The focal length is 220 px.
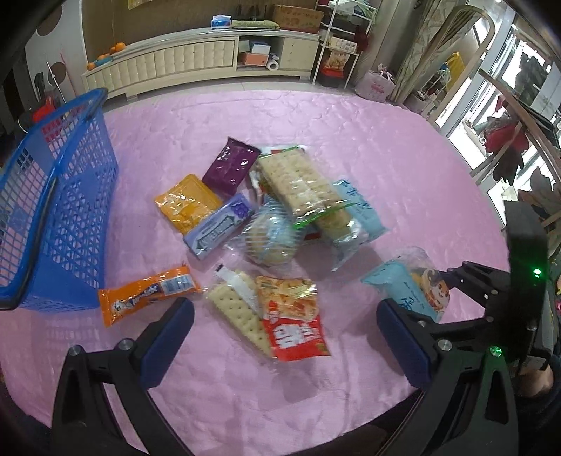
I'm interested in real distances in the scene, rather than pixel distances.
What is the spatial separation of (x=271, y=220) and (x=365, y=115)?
1.188 ft

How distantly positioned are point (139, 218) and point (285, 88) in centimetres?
138.8

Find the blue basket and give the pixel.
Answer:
(60, 210)

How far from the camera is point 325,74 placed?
4.032 feet

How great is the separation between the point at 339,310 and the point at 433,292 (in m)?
0.096

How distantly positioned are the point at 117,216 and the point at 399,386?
0.369 meters

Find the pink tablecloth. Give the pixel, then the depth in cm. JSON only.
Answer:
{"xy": [386, 140], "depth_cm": 35.8}

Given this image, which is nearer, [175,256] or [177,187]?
[175,256]

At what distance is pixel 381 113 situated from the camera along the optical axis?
0.418 metres

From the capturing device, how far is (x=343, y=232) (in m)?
0.202

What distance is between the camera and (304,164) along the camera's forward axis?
234mm

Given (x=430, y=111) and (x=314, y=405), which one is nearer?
(x=314, y=405)

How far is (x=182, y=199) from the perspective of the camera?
21.5 cm

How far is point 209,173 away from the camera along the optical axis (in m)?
0.233

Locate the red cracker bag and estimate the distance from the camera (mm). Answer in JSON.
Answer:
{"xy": [296, 323], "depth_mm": 161}

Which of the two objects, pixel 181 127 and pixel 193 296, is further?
pixel 181 127

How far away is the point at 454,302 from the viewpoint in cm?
22.1

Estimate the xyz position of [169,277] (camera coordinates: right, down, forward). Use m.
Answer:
(-0.101, 0.038, 0.168)

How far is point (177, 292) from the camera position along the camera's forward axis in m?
0.165

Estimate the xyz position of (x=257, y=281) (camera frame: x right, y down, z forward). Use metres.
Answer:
(-0.024, 0.041, 0.186)
